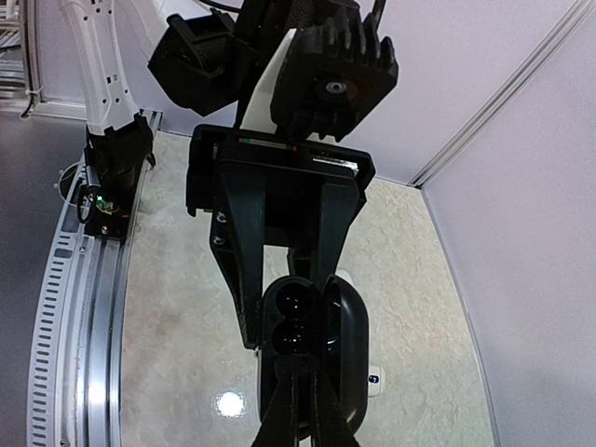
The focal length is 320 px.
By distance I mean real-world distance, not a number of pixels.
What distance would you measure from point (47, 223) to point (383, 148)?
2.471 feet

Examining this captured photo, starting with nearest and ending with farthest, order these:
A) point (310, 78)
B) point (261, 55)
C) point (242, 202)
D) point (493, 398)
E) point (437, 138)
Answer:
point (310, 78)
point (242, 202)
point (261, 55)
point (493, 398)
point (437, 138)

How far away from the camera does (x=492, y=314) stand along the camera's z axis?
62.8 cm

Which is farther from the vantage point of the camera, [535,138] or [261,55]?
[535,138]

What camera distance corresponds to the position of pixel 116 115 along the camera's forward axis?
345 mm

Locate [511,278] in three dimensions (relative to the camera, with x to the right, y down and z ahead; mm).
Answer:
(478, 128, 598)

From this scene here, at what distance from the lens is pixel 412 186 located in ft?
2.977

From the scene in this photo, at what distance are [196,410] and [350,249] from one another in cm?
41.0

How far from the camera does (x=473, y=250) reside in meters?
0.711

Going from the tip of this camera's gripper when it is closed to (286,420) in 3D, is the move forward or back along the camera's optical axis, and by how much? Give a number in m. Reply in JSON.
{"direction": "back", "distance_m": 0.028}

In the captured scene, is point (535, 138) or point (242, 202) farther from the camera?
point (535, 138)

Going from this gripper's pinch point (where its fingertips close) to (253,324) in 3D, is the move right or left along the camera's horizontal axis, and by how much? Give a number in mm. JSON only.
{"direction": "left", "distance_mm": 20}

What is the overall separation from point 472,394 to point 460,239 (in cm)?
38.9

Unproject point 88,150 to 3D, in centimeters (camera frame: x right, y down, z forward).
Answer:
(-29.8, -10.1, 37.2)

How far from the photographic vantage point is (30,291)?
0.325 metres

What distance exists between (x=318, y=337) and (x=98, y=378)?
1.211 feet

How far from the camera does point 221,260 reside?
16.6 cm

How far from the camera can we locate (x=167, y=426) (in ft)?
1.059

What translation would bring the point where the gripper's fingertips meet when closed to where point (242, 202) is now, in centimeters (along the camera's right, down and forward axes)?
(-2.6, -6.1, 4.4)

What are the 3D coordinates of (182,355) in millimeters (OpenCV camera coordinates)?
(-158, 181, 386)

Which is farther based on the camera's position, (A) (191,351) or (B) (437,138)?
(B) (437,138)

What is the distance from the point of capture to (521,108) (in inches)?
23.67

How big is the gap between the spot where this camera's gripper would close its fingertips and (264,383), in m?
0.019

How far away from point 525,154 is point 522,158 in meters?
0.013

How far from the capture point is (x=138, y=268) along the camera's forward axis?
42.4 centimetres

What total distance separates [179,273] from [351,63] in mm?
429

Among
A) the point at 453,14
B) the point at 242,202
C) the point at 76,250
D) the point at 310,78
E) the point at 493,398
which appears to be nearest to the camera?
the point at 310,78
